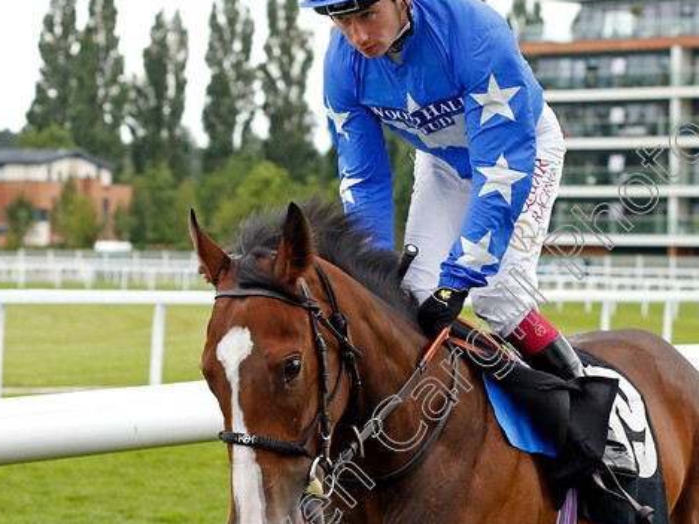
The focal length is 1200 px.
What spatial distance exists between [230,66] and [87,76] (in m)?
7.59

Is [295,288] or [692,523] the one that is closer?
[295,288]

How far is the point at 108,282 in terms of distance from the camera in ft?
109

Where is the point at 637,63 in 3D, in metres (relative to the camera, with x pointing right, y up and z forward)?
(11.46, 7.93, 47.46)

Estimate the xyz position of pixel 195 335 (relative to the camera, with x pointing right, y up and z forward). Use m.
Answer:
(-2.22, -1.07, 17.45)

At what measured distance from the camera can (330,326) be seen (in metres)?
2.07

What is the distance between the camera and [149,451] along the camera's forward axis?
756 centimetres

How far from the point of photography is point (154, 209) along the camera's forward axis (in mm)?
58932

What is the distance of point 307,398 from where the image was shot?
197 centimetres

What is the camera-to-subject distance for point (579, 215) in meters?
3.37

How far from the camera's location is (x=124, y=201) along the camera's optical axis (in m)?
66.0

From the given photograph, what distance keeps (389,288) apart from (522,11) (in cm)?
6072

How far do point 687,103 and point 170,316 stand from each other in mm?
28232

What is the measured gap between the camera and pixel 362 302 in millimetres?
2258

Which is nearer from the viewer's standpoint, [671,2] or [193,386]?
[193,386]

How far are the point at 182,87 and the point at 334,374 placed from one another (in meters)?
63.5

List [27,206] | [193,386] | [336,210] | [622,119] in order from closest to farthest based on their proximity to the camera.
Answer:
[336,210] < [193,386] < [622,119] < [27,206]

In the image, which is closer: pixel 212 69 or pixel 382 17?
pixel 382 17

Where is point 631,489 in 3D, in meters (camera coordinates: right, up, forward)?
(0.63, -0.51, 2.65)

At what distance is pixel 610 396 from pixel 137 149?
65.3 m

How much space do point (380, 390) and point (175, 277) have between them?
3099 centimetres

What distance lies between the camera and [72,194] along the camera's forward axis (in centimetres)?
6001

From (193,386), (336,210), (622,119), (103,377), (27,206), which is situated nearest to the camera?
(336,210)
